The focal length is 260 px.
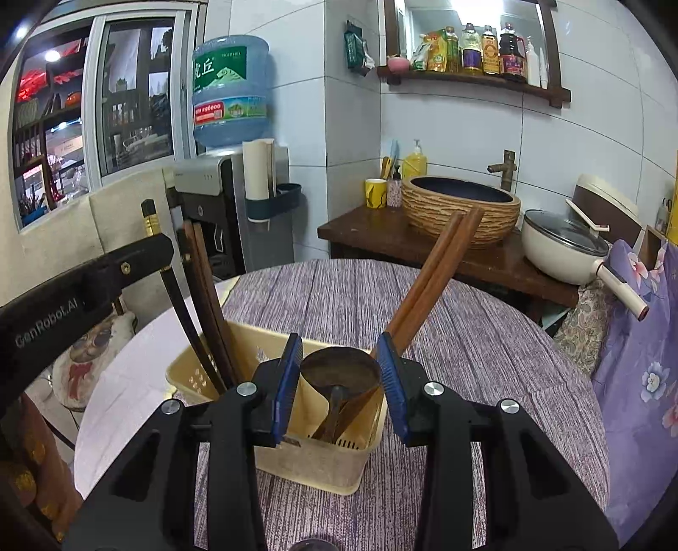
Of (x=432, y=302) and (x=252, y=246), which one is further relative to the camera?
(x=252, y=246)

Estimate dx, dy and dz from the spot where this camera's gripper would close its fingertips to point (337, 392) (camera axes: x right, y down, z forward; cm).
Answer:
(-0.2, 1.9, -1.7)

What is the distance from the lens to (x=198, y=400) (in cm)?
13.2

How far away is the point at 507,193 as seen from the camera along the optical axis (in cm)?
67.9

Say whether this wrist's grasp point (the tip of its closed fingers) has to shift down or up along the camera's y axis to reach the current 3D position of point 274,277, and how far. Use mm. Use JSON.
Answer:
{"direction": "up", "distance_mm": 28}

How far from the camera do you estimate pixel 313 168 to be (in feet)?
2.575

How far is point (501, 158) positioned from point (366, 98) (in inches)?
21.97

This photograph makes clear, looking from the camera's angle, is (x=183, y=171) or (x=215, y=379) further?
(x=183, y=171)

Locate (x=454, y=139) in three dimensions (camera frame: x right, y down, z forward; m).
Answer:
(0.443, -0.516, 0.838)

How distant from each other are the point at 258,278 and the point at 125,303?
2.071 feet

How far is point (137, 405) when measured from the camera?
24.2cm

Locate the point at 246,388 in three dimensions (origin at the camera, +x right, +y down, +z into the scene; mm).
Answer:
(-30, 37, 74)

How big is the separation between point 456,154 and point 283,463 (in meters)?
1.052

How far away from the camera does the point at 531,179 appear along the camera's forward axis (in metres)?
0.738

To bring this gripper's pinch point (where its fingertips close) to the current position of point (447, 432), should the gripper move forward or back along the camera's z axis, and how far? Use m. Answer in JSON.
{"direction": "back", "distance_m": 0.076}

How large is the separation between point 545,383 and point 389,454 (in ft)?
0.835

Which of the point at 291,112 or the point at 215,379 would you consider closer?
the point at 215,379

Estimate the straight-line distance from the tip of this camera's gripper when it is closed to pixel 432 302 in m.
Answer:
0.054

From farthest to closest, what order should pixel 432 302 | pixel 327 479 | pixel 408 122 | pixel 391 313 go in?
pixel 408 122 → pixel 391 313 → pixel 327 479 → pixel 432 302

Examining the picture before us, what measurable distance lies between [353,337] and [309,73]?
2.488 ft

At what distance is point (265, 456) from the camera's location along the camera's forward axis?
16.6 cm

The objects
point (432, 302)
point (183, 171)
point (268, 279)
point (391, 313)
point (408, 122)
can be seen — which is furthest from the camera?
point (408, 122)

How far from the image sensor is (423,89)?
2.630ft

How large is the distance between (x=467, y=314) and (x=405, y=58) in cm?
93.0

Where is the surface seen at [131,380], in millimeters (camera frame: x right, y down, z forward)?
(-315, 161, 275)

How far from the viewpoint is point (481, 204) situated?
549 millimetres

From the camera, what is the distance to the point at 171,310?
424mm
